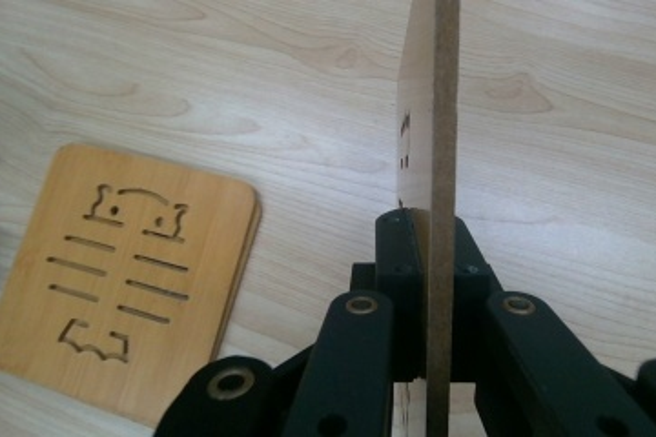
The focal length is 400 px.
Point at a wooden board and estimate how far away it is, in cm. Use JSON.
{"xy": [130, 259], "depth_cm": 23.0}
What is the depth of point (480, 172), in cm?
22.2
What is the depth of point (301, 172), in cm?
23.5
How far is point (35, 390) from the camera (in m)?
0.231
